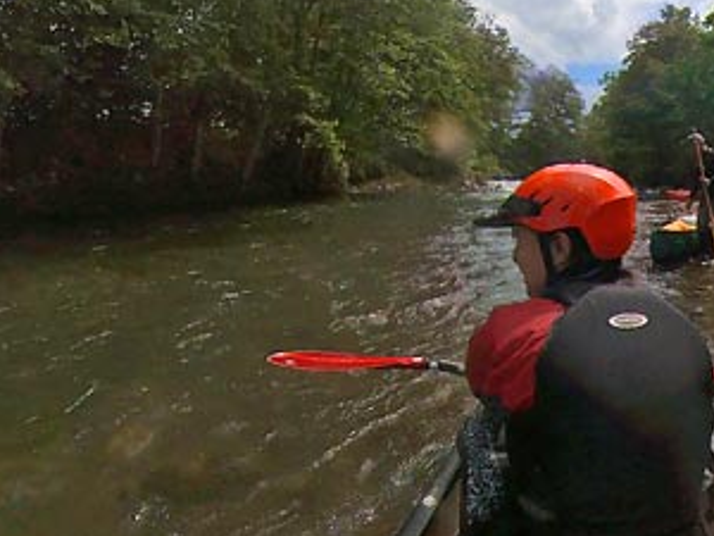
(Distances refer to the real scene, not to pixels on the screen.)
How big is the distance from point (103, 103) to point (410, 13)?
817 centimetres

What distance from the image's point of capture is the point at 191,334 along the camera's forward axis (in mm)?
8173

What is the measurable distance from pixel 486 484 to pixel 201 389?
4.35 metres

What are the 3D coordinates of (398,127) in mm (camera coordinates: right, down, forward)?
(1638, -4815, 23843)

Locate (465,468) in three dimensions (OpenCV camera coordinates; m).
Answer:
(0.45, 0.79, 2.71)

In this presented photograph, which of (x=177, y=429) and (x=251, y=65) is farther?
(x=251, y=65)

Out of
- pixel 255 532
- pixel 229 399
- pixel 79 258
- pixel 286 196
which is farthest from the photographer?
pixel 286 196

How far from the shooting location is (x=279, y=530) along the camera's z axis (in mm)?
4183

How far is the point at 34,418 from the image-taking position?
19.8ft

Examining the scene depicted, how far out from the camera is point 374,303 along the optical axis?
31.0 ft

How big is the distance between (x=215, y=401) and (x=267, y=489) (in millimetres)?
1639

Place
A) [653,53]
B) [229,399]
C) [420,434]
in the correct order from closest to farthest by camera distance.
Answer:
[420,434] → [229,399] → [653,53]

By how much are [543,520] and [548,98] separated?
7906cm

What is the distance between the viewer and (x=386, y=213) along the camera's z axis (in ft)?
70.2

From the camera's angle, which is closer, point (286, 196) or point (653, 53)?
point (286, 196)

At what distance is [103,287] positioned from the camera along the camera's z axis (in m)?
10.6

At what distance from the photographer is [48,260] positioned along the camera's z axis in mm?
12381

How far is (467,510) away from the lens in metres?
2.45

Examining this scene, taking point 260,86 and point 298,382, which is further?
point 260,86

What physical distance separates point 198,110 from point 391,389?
15818mm

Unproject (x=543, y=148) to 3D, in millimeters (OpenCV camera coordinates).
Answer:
(20621, -13032, 72218)

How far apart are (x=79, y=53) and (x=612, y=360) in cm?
1794

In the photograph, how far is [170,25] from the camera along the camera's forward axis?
47.5 feet
